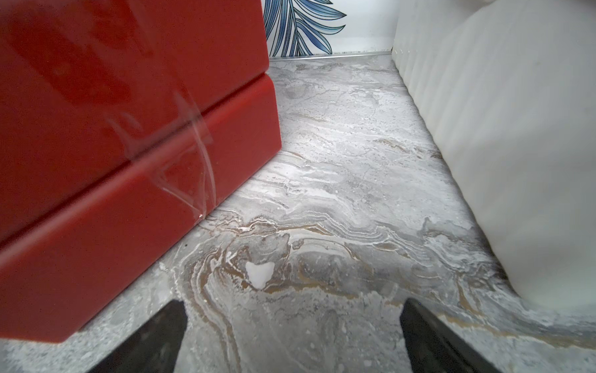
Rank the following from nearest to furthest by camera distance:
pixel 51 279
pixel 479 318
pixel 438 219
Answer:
pixel 51 279 < pixel 479 318 < pixel 438 219

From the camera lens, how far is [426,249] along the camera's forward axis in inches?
6.35

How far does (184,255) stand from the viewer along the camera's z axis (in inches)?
6.71

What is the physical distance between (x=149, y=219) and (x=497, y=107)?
0.738 ft

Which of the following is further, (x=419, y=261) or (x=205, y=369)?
(x=419, y=261)

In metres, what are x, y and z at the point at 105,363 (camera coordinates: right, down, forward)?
(-0.055, 0.047, 0.063)

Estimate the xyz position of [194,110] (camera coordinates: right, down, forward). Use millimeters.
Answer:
(-63, -43, 133)

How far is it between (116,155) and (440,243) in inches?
8.24

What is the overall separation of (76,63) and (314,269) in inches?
6.18

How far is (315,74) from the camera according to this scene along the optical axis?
32.1cm

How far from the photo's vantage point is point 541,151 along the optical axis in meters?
0.114

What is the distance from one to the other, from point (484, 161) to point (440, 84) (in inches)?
3.09

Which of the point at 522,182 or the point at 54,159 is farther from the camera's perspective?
the point at 522,182

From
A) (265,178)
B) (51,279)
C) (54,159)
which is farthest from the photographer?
(265,178)

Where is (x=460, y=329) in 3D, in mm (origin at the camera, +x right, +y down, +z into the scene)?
(96, 79, 133)

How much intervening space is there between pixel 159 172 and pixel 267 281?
9.5 cm

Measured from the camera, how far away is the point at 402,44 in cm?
27.2

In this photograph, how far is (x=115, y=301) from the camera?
153 millimetres

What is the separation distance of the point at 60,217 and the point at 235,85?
115 millimetres

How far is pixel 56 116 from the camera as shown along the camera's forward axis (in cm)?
8.7

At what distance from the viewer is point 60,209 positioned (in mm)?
106

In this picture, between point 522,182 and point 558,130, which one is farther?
point 522,182

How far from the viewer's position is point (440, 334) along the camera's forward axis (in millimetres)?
75
